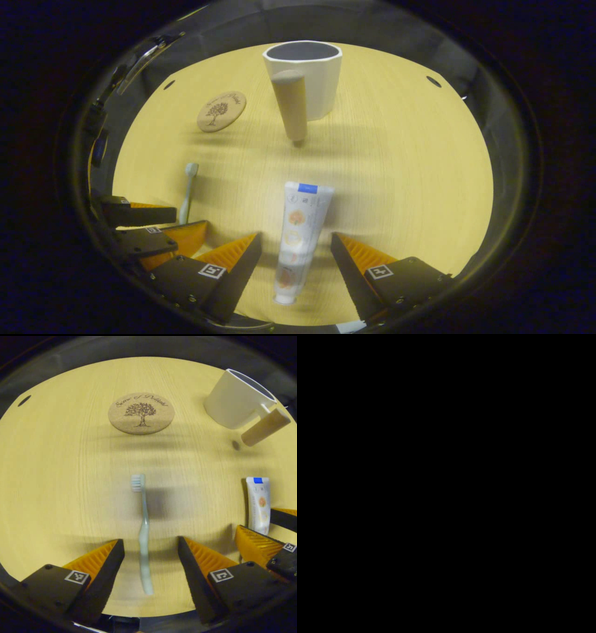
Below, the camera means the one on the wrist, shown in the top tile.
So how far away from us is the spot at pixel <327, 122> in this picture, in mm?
About 176 mm
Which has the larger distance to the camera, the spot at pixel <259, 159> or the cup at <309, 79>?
The spot at pixel <259, 159>
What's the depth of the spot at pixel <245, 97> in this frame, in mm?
About 198 mm
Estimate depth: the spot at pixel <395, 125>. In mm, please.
About 167 mm
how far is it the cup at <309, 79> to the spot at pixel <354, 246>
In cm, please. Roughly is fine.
About 17 cm
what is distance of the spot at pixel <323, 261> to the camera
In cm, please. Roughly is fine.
About 14 cm
